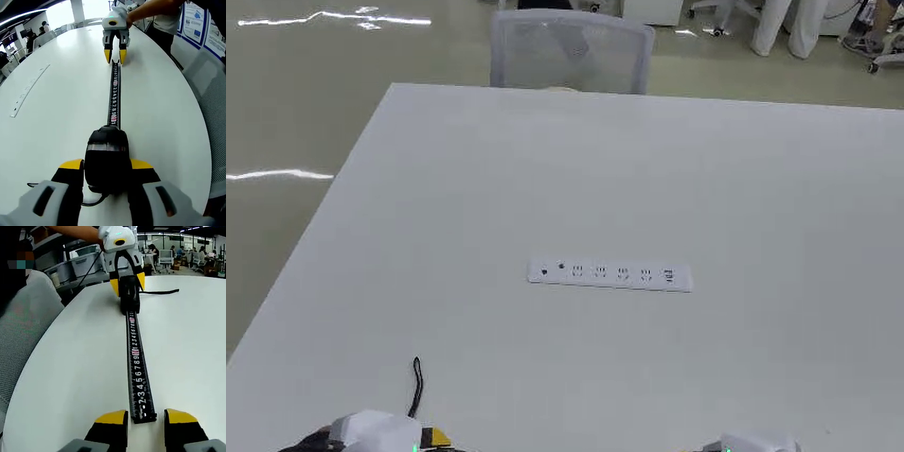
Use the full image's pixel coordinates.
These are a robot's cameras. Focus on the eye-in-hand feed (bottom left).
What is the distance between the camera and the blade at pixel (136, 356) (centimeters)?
Around 18.6 centimeters.
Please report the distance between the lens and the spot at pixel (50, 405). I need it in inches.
6.4 inches or so.
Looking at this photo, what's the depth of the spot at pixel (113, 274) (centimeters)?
31.7 centimeters or so.
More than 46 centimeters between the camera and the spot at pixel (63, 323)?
no
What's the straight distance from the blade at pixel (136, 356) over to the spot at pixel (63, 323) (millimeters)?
~261 millimeters
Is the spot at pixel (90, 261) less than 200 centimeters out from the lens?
yes
